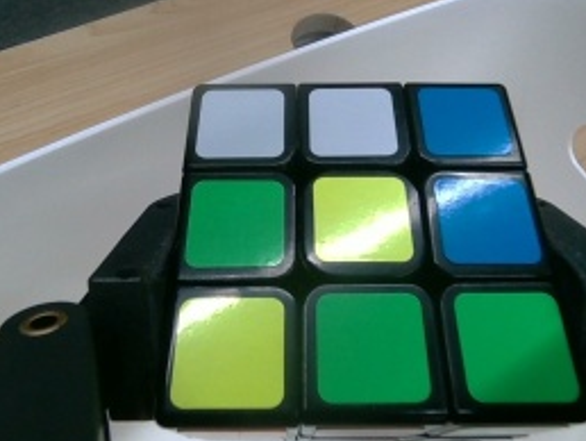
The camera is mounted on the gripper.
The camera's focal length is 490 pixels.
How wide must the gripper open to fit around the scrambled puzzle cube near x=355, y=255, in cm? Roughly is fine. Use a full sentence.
Width-wise, the scrambled puzzle cube near x=355, y=255 comes in at 6 centimeters.

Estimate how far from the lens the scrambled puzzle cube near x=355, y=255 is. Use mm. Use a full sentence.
The camera sees the scrambled puzzle cube near x=355, y=255 at a depth of 78 millimeters.

